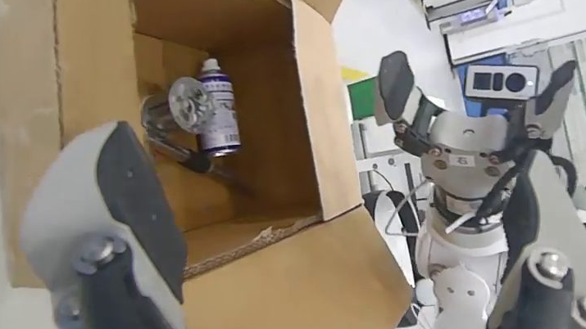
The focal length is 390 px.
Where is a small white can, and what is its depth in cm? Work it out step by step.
Position in the image: (219, 137)
Edges: (207, 59), (222, 155)
Size in the image = sqrt((222 - 207)^2 + (155 - 59)^2) = 97 px
Real size ≈ 11.6 cm
Depth = focal length * real size / size in the image = 390 * 11.6 / 97 = 46.6 cm
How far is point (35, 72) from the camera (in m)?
0.26
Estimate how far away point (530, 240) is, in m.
0.09
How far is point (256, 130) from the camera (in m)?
0.52
